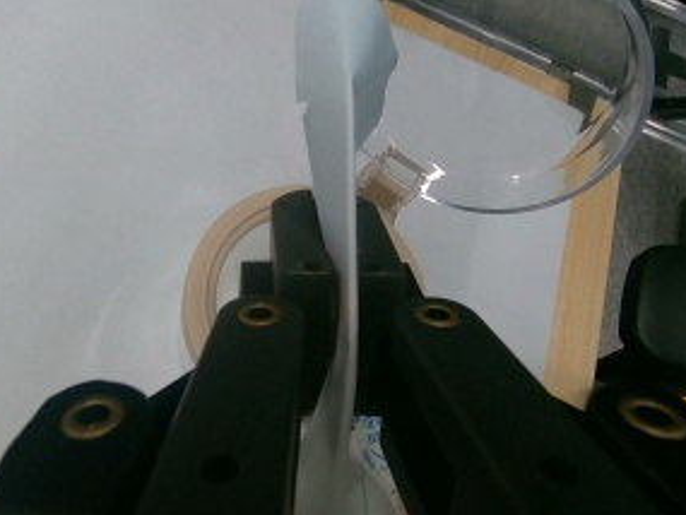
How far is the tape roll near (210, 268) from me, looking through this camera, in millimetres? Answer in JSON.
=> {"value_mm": 164}
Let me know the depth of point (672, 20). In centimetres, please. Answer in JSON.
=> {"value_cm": 156.4}
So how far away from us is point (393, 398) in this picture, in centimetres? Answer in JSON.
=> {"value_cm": 8.2}
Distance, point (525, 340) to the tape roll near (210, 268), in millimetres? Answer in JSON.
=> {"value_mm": 207}
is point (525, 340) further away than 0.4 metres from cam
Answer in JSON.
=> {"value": false}
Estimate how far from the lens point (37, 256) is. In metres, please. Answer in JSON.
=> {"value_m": 0.231}
